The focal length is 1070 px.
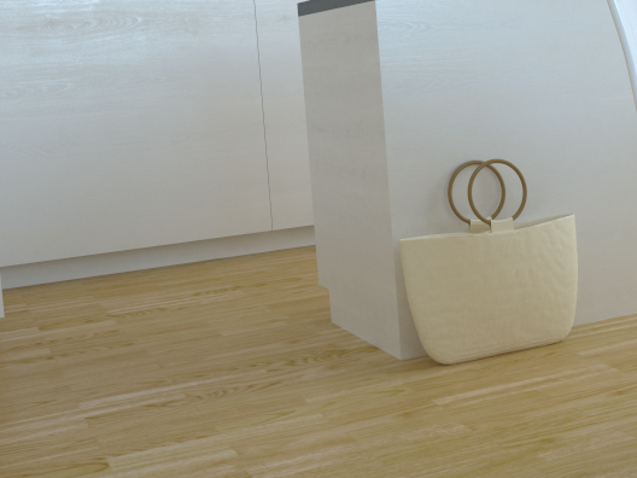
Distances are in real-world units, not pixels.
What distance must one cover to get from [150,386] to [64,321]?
0.93 meters

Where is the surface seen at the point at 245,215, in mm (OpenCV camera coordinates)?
(-295, -99, 4438)

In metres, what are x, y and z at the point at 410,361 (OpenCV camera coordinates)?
(0.23, 0.31, 2.73)

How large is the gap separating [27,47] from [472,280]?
2.22 meters

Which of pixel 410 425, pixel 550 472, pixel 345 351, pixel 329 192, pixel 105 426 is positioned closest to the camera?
pixel 550 472

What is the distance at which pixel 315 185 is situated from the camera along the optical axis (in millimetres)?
3207

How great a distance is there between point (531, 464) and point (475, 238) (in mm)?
758

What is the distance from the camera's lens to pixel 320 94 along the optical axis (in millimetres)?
3068

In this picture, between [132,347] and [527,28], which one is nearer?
[527,28]

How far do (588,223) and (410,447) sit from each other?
3.41 ft

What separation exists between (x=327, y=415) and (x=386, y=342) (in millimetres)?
490

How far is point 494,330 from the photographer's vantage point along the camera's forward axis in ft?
8.75

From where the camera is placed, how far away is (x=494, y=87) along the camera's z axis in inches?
108

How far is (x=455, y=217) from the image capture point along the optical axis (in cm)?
275

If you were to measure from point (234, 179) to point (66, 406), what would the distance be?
1886mm

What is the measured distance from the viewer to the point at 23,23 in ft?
13.3

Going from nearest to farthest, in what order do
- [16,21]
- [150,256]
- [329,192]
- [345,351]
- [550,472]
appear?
1. [550,472]
2. [345,351]
3. [329,192]
4. [16,21]
5. [150,256]

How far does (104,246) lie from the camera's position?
4266mm

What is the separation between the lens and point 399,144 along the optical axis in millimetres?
2673

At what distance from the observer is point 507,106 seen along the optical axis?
9.07ft

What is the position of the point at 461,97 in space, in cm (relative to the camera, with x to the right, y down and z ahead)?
(37, -36, 272)

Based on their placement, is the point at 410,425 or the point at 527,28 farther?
the point at 527,28

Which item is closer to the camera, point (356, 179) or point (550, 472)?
point (550, 472)
